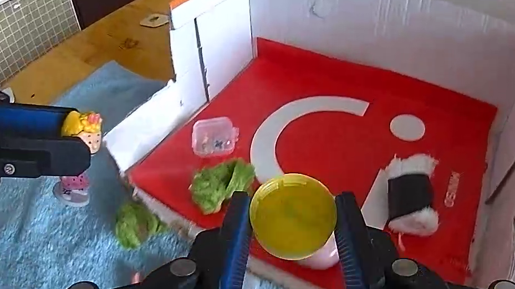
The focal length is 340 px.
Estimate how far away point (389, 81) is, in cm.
31.1
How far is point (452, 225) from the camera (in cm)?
21.4
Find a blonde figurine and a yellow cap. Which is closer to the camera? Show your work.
Blonde figurine: at (85, 125), depth ≈ 14.1 cm
Yellow cap: at (291, 210), depth ≈ 11.9 cm
Depths: 11.9 < 14.1
Answer: yellow cap
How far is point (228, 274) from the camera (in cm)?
8.2
